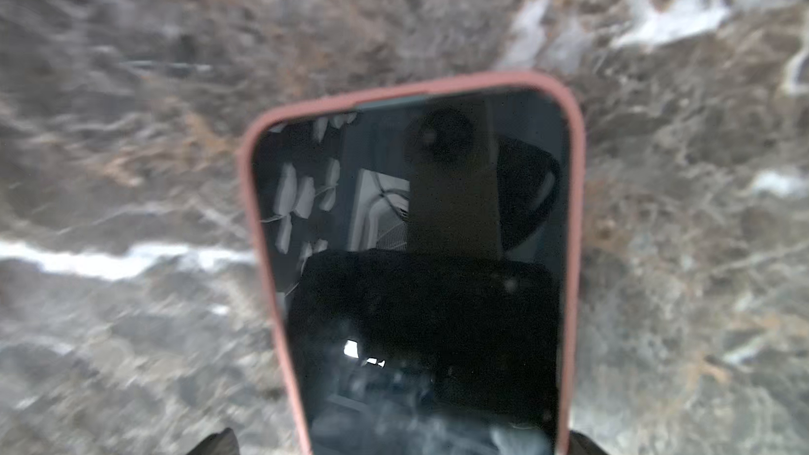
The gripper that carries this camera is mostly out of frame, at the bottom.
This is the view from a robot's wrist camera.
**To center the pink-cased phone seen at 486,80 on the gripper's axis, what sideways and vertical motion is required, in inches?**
0.8 inches right, then 3.5 inches up

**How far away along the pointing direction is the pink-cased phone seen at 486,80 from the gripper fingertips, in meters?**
0.020 meters

